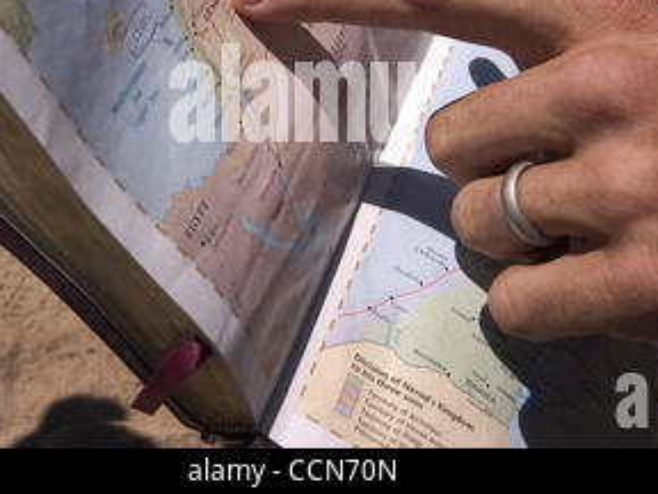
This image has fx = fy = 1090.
1. Measure longest side of the silver ring.
Along its longest axis, the silver ring measures 2.1 cm.
2. For this image, determine the depth of the silver ring.
The range from the camera to the silver ring is 28.5 cm.
